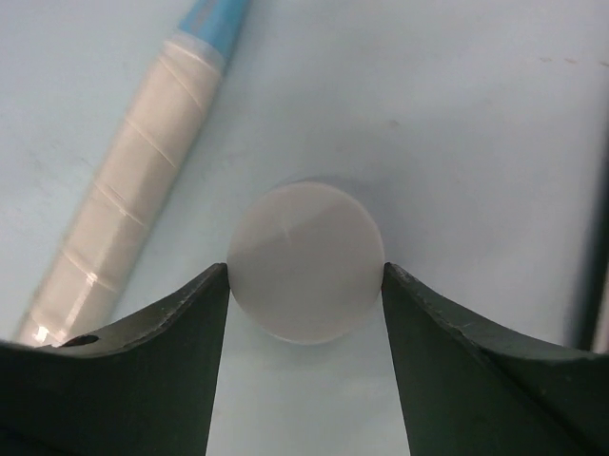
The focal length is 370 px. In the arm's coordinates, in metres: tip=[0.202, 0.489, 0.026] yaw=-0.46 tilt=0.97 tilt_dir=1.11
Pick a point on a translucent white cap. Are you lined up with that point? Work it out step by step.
Translucent white cap: pixel (307, 256)
Spot straight below the gripper: (305, 272)
Error right in the image ≈ 0.000 m
Error up in the image ≈ 0.006 m
Image right, in the arm's axes = (cos(yaw), sin(yaw)) = (cos(-0.46), sin(-0.46)) = (0.896, -0.444)
Image up, in the arm's axes = (-sin(yaw), cos(yaw)) = (0.444, 0.896)
Move = error right × image right + error up × image up = 0.000 × (0.896, -0.444) + 0.006 × (0.444, 0.896) = (0.003, 0.005) m
Target = tip + move = (0.202, 0.489) + (0.003, 0.005) = (0.205, 0.494) m
Distance to move = √(0.003² + 0.005²) = 0.006 m
Lined up (within 0.02 m)? 0.006 < 0.02, so yes
